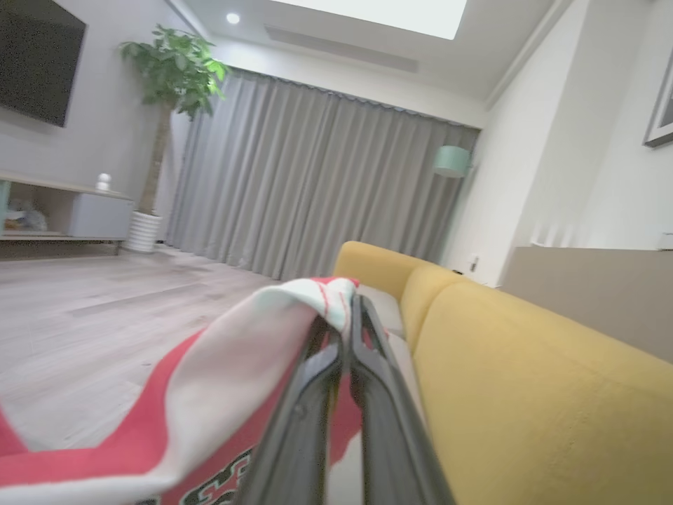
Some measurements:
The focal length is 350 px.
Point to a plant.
x=174, y=70
